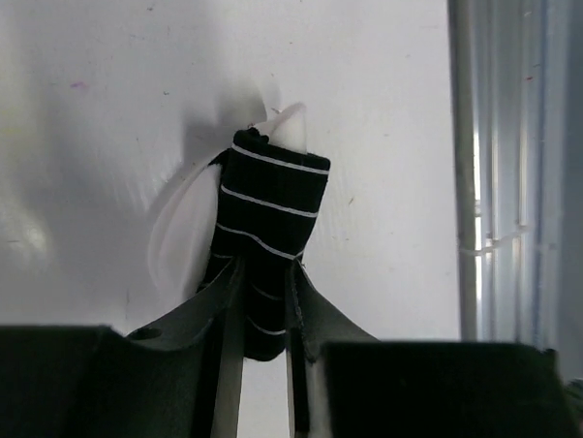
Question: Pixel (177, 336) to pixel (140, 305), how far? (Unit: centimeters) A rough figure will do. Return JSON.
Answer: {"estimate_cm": 9}

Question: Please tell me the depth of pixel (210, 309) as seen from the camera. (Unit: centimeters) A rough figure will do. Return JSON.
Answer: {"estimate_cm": 9}

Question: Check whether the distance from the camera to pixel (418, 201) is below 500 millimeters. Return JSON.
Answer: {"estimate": true}

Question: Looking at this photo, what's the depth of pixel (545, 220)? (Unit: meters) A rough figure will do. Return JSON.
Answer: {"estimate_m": 0.27}

